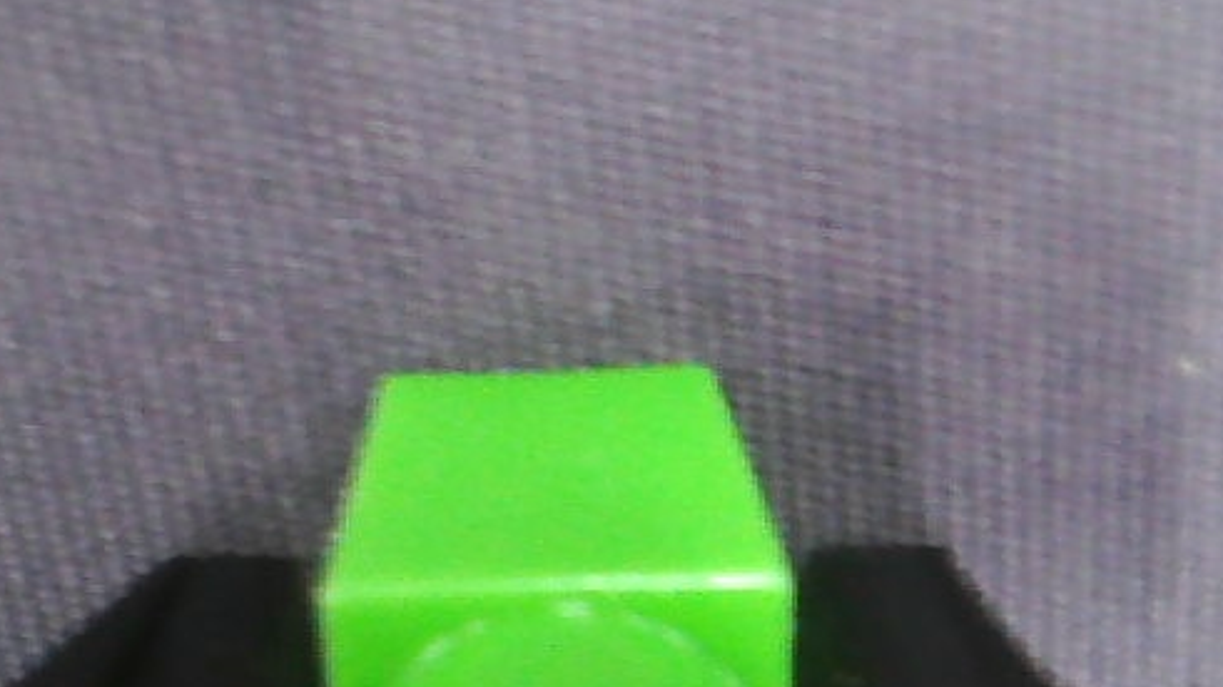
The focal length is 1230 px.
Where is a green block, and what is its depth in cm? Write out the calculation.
Location: (554, 601)
Endpoints: (328, 659), (788, 649)
Size in the image = √((788 - 328)² + (659 - 649)²) = 460 px
Physical size ≈ 3.0 cm
Distance = focal length × physical size / size in the image = 1230 × 3.0 / 460 = 8.0 cm
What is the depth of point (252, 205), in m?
0.10
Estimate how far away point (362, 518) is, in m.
0.09
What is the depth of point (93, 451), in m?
0.12
